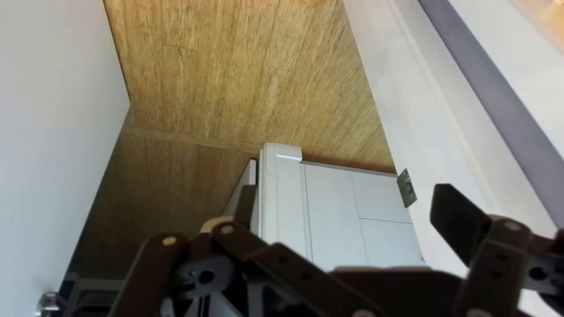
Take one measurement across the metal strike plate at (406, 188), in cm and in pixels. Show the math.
Physical size ≈ 5.5 cm
Edges: (401, 172), (411, 204)
Apparent size = √((411 - 401)² + (204 - 172)²) = 34 px
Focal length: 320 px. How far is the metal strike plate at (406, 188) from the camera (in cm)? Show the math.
Depth = focal length × physical size / apparent size = 320 × 5.5 / 34 = 51.8 cm
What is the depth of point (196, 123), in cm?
186.2
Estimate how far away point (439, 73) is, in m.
0.50
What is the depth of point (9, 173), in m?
0.80
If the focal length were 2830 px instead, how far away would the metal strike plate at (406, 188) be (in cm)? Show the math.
Depth = focal length × physical size / apparent size = 2830 × 5.5 / 34 = 457.8 cm
